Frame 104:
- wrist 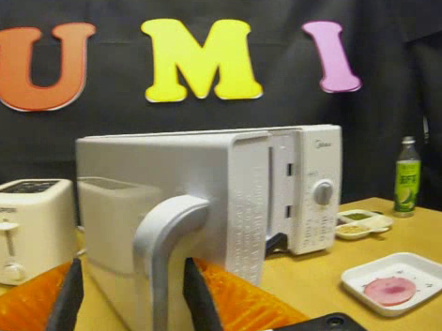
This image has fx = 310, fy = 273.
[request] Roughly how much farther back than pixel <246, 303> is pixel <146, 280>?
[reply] 3.0 cm
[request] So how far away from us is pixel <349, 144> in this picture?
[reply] 92.0 cm
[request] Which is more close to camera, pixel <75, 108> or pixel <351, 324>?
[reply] Pixel <351, 324>
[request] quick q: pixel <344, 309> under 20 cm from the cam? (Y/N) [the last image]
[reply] N
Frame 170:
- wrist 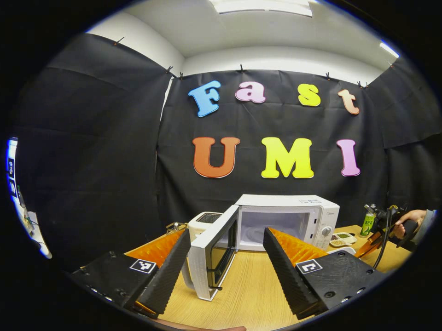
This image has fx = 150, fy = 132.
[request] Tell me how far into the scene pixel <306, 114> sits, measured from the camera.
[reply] 83.0 cm
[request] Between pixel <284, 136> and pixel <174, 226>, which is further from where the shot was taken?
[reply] Pixel <284, 136>
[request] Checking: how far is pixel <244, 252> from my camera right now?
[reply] 47.9 cm
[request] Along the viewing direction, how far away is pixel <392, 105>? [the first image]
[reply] 96.2 cm
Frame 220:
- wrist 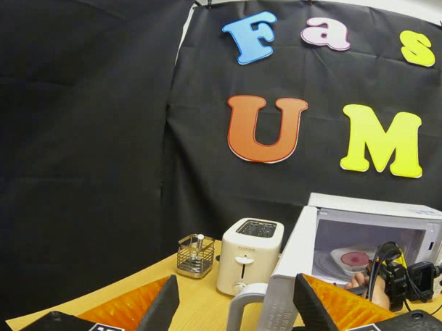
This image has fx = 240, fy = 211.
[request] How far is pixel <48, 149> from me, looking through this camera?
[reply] 60.0 cm
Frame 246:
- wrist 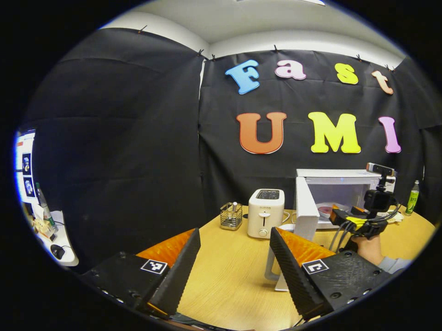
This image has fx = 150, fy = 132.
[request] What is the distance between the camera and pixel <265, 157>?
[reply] 82.6 cm
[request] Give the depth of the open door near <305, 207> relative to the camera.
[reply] 17.1 cm
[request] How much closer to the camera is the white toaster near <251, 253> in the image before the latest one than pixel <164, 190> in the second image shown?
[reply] 53.6 cm
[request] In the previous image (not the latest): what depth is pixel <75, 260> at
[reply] 65.3 cm
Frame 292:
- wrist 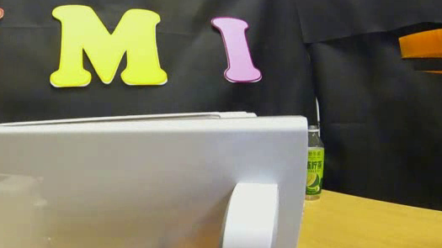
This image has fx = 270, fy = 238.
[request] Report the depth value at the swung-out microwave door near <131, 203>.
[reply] 14.1 cm
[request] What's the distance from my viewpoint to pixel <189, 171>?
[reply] 13.7 cm
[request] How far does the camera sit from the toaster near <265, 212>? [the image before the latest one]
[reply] 41.9 cm
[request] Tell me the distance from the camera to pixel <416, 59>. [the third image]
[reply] 64.7 cm
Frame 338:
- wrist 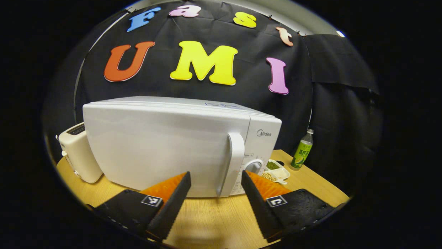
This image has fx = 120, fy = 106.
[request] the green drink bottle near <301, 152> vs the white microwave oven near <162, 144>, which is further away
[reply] The green drink bottle
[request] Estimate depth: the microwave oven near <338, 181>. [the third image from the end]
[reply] 35.6 cm
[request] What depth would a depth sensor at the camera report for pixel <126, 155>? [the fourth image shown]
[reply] 63.9 cm
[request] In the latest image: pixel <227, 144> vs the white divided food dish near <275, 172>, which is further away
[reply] The white divided food dish near <275, 172>
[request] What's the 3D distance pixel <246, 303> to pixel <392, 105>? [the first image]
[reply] 110.3 cm
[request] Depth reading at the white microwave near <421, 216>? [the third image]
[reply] 34.0 cm
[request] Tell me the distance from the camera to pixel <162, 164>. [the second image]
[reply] 97.0 cm
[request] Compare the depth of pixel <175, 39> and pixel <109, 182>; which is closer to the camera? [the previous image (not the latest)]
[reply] Pixel <109, 182>
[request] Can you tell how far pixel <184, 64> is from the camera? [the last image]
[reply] 47.3 cm
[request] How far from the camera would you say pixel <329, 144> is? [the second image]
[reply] 76.5 cm
